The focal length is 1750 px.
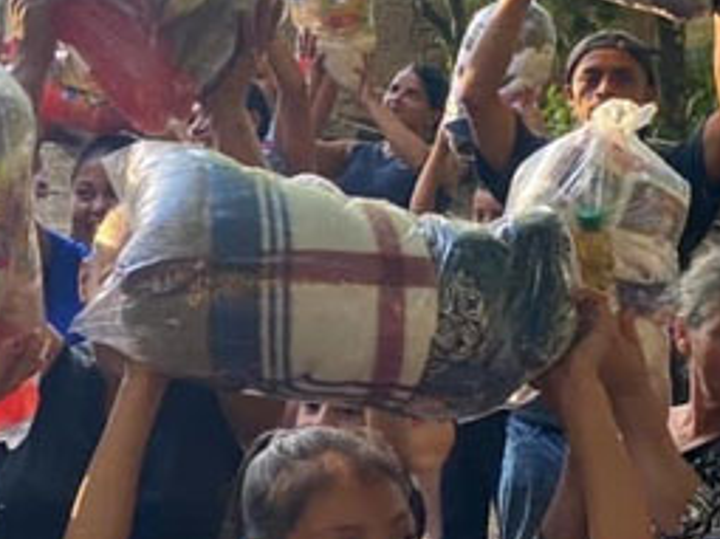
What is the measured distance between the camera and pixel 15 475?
8.36 feet

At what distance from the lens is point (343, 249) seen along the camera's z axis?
6.07ft

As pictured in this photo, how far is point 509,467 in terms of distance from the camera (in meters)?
3.61

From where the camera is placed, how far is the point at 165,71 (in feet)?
9.02

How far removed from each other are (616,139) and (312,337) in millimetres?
958

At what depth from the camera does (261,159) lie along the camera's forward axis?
9.73ft

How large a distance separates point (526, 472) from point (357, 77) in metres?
1.50

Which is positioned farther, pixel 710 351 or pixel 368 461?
pixel 710 351

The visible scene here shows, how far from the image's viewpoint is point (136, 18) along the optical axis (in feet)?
8.90

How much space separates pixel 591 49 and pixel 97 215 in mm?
1388

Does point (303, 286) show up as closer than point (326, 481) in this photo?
Yes

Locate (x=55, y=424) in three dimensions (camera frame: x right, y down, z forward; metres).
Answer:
(-0.45, 0.23, 2.54)

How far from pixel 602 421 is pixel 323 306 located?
1.39ft

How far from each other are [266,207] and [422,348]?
0.22m

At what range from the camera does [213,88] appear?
9.01 feet

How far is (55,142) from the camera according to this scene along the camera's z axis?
349cm

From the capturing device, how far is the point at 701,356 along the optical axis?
2.80 meters

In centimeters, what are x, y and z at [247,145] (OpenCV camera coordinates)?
(-18, -20, 282)

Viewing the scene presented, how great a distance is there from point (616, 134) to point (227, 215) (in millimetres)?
991

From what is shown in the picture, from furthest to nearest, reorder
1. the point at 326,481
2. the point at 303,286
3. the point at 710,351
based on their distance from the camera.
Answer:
the point at 710,351 → the point at 326,481 → the point at 303,286

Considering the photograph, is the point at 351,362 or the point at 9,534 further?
the point at 9,534

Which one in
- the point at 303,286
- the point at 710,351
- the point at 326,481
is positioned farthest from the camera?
the point at 710,351

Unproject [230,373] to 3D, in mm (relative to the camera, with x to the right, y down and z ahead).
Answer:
(-140, 112, 1878)
